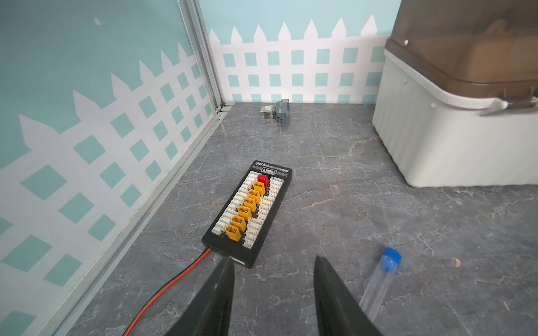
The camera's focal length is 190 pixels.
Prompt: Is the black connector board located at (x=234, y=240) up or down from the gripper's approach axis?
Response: The gripper should go down.

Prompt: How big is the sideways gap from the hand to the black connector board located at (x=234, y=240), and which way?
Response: Approximately 1.8 inches left.

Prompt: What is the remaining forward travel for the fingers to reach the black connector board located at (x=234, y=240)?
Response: 3.9 inches more.

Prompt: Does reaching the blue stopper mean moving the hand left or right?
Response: Going by the photo, right.

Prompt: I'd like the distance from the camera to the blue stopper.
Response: 7.7 inches or so.

